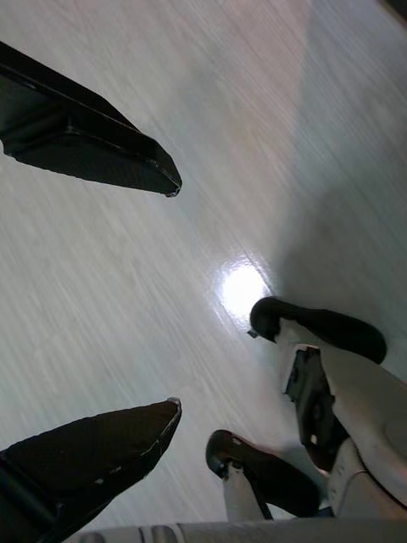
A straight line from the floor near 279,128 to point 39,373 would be 26.5 inches long.
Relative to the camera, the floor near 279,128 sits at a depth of 20.3 inches.
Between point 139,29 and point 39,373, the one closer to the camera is point 139,29.
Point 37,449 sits 3.2 inches from the camera.
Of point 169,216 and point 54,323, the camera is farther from point 54,323.
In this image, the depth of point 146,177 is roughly 3.6 inches.
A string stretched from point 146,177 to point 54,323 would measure 27.2 inches.
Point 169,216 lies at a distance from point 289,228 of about 8.0 inches.
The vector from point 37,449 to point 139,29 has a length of 27.4 inches.
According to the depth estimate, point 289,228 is 20.5 inches from the camera.
